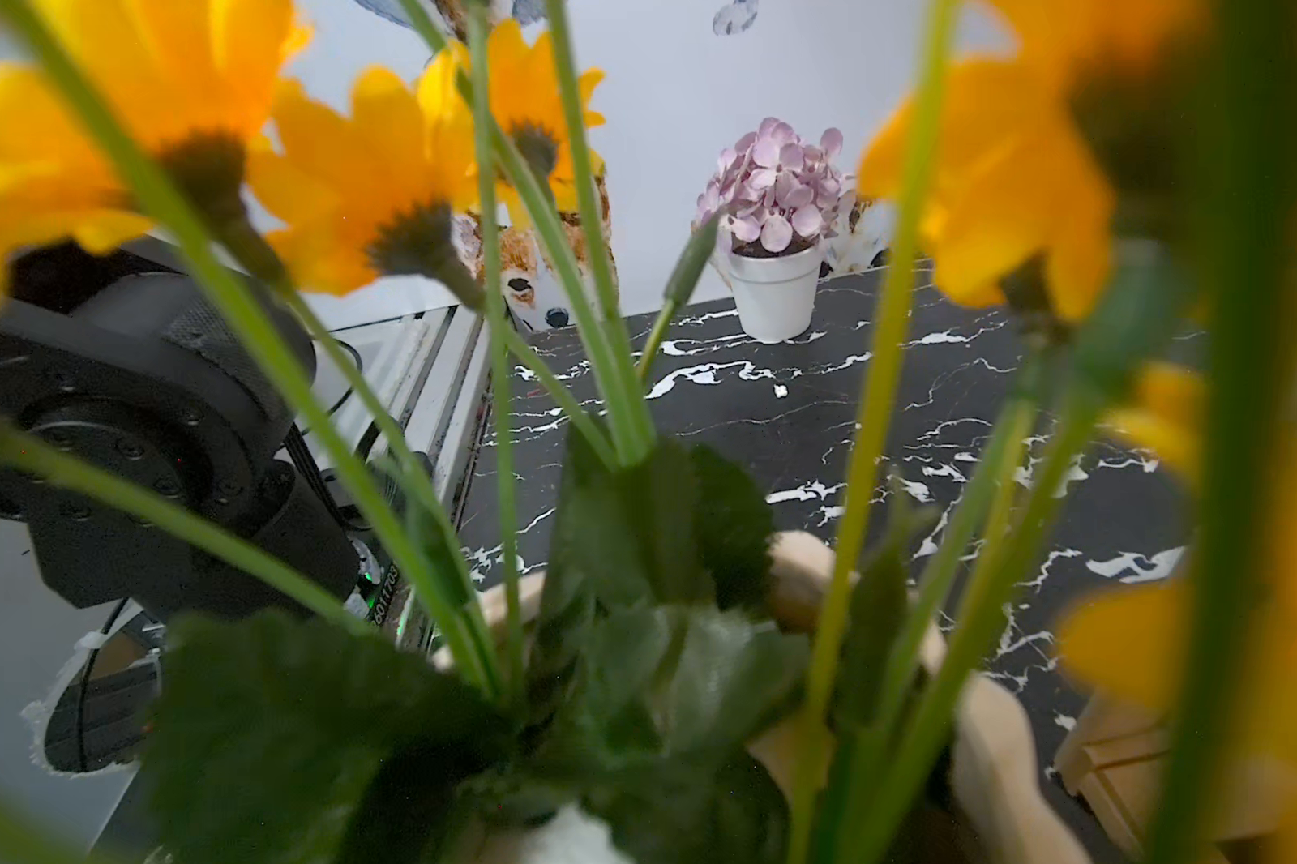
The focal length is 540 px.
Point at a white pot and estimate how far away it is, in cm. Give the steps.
Pixel: (770, 284)
Opposite edges: (770, 258), (782, 341)
Size in the image = √((782 - 770)² + (341 - 258)²) = 84 px
Actual size ≈ 5.4 cm
Depth = focal length · actual size / size in the image = 540 · 5.4 / 84 = 34.7 cm
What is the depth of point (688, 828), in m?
0.067
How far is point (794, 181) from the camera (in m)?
0.320
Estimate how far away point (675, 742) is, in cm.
7.4
